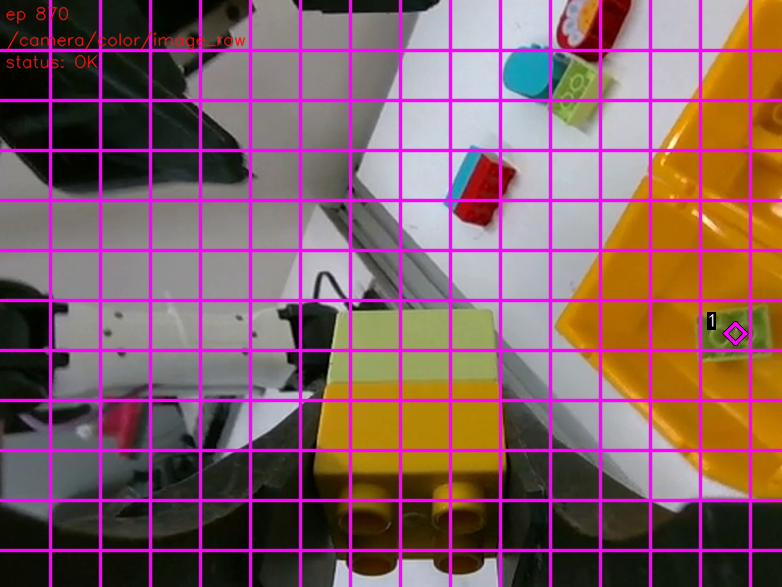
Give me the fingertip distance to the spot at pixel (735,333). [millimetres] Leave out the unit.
304

